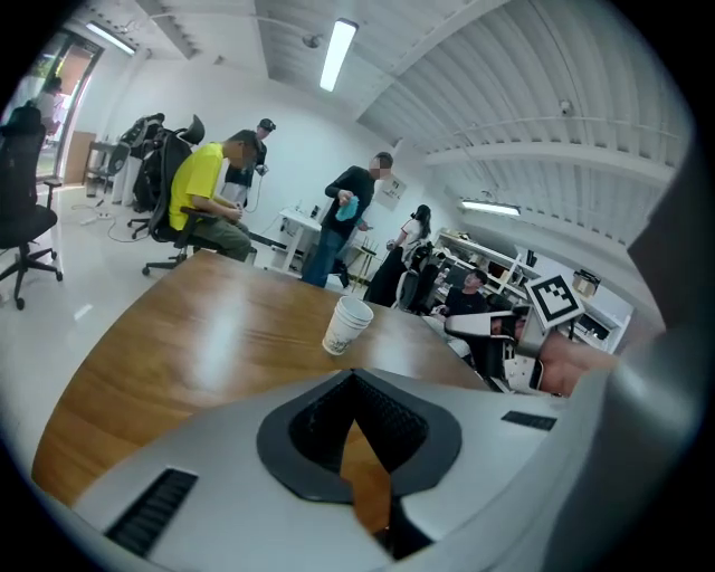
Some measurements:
<question>How far from the camera would you say the surface at 442,297 is in m?</question>
<answer>2.17 m</answer>
<question>Is the surface at 254,315 set back farther from the camera than the surface at 412,175?</question>
<answer>no</answer>
<question>Range to the surface at 304,189 in m?</question>
<answer>2.59 m</answer>
<question>Estimate, in the real 3D scene, the distance from the surface at 442,297 to the surface at 304,189. In m, please.</question>
<answer>2.77 m</answer>
<question>Could you estimate how far the surface at 413,317 is from the camera in m?</question>
<answer>0.80 m</answer>
<question>Depth to the surface at 507,283, please. In m, please.</question>
<answer>2.28 m</answer>
